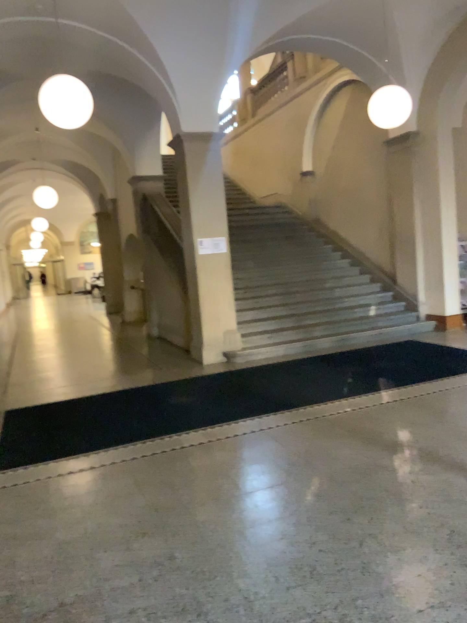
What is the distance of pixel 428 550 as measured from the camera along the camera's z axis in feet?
8.56

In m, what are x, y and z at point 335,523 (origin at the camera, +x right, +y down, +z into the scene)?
(0.58, 1.23, 2.92)

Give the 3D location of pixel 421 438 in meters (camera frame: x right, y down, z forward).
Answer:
(1.47, 1.04, 4.05)

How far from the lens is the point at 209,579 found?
2.54 m

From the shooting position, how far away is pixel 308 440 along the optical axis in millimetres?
4227

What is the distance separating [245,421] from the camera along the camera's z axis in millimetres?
4836

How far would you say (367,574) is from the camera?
2.46 metres

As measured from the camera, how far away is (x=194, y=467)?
3.87 meters

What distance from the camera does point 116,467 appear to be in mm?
3990

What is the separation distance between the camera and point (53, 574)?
2656 millimetres

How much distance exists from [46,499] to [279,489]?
62.7 inches

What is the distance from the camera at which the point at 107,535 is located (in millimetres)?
3002

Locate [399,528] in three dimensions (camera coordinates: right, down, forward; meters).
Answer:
(0.90, 1.21, 2.82)

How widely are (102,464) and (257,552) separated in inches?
69.7
